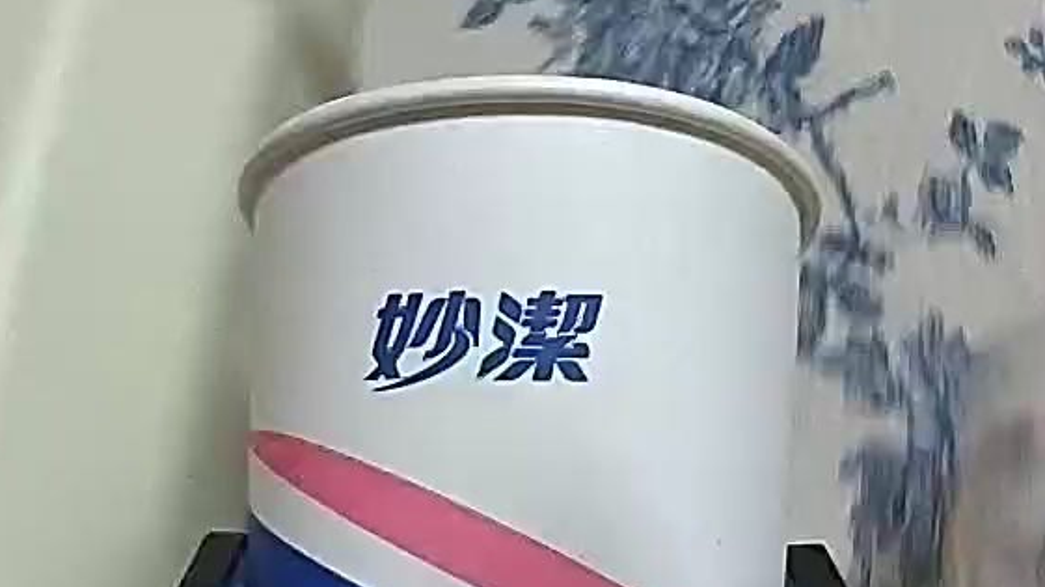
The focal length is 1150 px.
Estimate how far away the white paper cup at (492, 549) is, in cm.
10.8
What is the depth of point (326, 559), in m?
0.098
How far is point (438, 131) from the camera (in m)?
0.104
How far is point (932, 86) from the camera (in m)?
0.227
